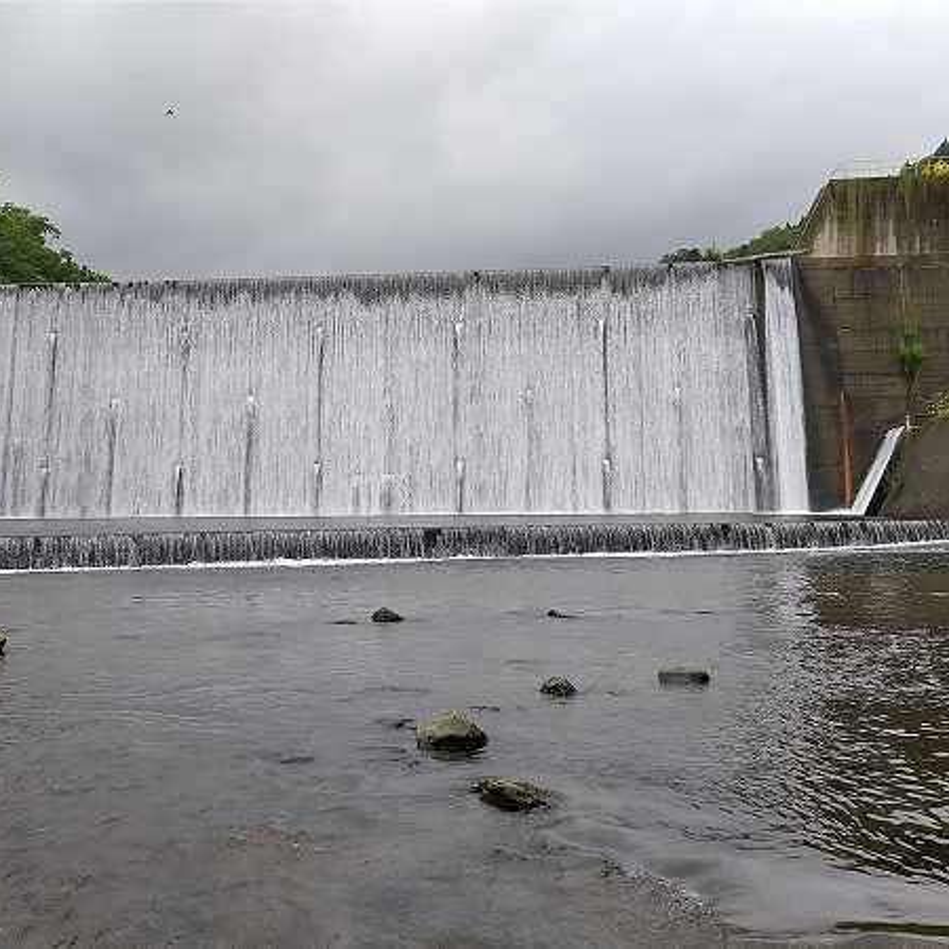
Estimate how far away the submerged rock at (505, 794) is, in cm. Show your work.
Edges: (470, 790), (549, 799)
True size ≈ 35.6 cm
Size in the image = √((549 − 470)² + (799 − 790)²) = 80 px
Focal length ≈ 1020 px
Depth = focal length × true size ÷ size in the image = 1020 × 35.6 ÷ 80 = 453.9 cm
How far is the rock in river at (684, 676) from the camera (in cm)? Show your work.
Edges: (656, 675), (713, 678)
True size ≈ 39.3 cm
Size in the image = √((713 − 656)² + (678 − 675)²) = 57 px
Depth = focal length × true size ÷ size in the image = 1020 × 39.3 ÷ 57 = 703.3 cm
